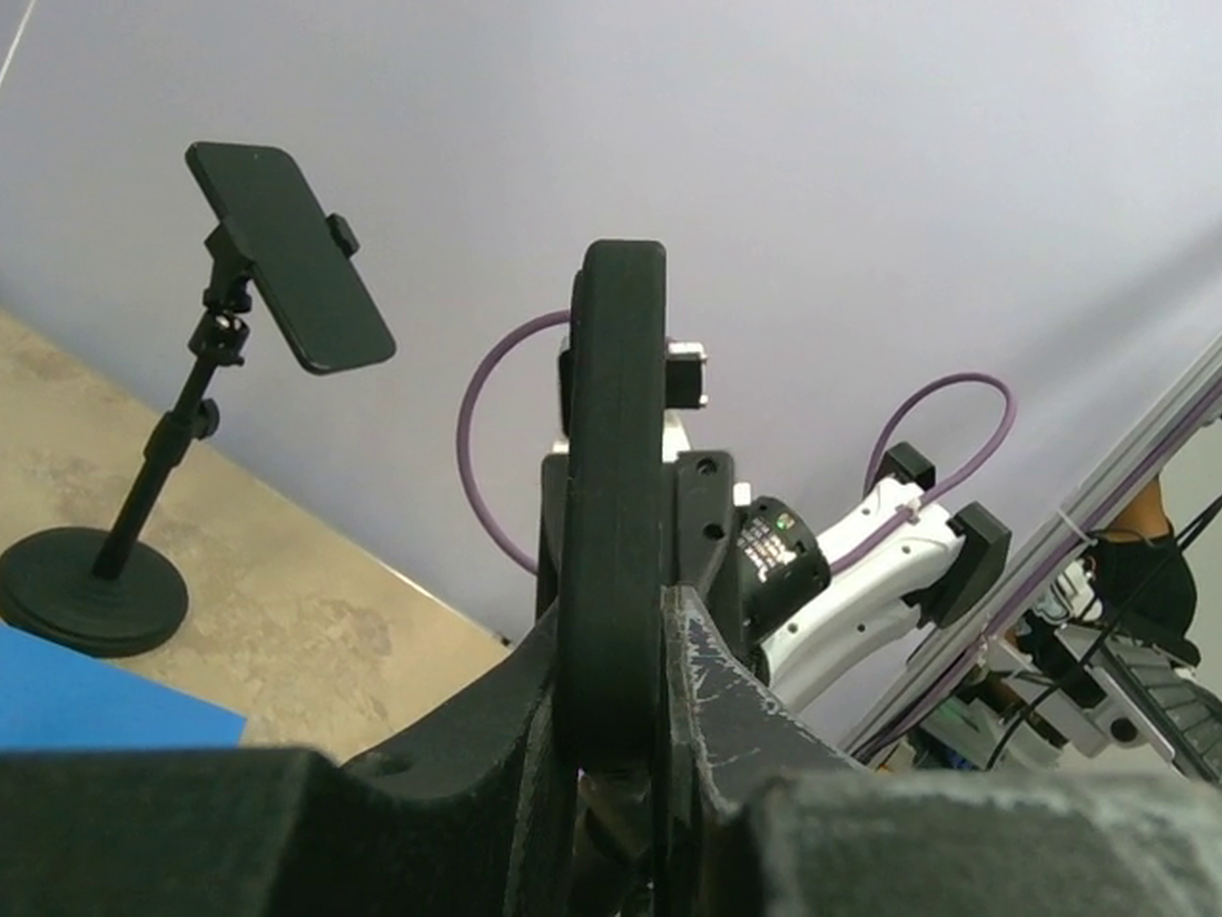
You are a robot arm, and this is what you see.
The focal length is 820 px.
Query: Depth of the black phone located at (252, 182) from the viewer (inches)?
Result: 18.5
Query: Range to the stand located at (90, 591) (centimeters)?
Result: 53.3
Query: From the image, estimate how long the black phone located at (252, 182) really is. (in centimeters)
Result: 14.7
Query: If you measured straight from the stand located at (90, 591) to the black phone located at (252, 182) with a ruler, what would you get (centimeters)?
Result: 29.0
